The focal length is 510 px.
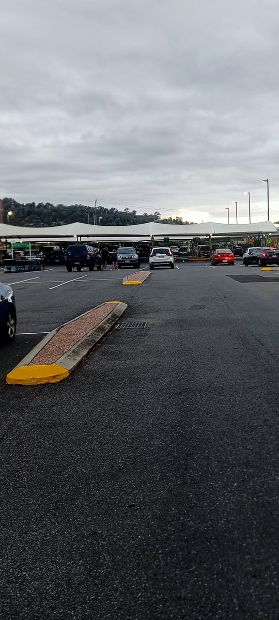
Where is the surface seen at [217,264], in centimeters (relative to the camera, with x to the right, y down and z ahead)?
(663, -387, 4303)

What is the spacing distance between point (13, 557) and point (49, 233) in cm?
6177

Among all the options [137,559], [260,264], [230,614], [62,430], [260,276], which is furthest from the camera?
[260,264]

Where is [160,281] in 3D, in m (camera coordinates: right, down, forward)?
(0.98, -1.32, 23.78)

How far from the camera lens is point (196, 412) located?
5.08 meters

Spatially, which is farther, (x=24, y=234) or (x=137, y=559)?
(x=24, y=234)

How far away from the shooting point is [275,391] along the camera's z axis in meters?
5.66

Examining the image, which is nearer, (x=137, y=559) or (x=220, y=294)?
(x=137, y=559)

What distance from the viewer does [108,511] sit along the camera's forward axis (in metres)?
3.27

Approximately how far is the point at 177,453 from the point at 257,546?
134 centimetres

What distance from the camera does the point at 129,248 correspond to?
43.0m

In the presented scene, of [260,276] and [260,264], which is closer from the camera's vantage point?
[260,276]

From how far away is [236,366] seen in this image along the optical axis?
6934 millimetres

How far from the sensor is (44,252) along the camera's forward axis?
5959 cm

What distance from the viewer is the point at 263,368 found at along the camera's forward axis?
677 centimetres

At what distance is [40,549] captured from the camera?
2895 millimetres

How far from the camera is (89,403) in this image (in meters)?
5.57

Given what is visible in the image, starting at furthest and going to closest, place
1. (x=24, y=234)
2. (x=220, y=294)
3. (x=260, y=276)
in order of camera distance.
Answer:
(x=24, y=234), (x=260, y=276), (x=220, y=294)

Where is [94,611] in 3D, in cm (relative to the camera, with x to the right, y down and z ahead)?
(-21, 143, 240)

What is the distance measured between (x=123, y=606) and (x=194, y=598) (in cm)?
34

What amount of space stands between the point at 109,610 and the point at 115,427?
2.43 m

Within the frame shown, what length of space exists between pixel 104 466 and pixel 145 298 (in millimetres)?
12598

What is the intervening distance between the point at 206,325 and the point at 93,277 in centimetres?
1954
